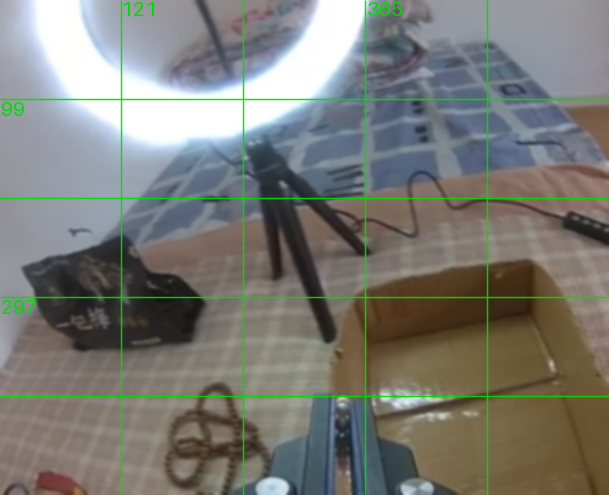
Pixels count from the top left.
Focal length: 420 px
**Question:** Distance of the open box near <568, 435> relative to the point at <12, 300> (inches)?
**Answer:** roughly 33.3 inches

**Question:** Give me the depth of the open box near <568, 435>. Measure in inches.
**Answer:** roughly 9.3 inches

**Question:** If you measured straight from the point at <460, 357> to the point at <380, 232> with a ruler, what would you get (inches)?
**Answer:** roughly 8.9 inches

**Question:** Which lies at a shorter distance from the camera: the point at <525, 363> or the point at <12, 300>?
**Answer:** the point at <525, 363>

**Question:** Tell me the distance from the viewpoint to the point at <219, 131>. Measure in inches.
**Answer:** roughly 13.6 inches

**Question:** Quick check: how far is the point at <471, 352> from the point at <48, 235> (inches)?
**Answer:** roughly 31.6 inches

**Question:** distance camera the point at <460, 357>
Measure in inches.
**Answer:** roughly 12.8 inches

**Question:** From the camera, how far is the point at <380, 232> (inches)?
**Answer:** roughly 20.4 inches

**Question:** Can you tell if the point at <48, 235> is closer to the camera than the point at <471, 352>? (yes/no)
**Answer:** no

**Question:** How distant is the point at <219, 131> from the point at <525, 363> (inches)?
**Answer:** roughly 12.5 inches

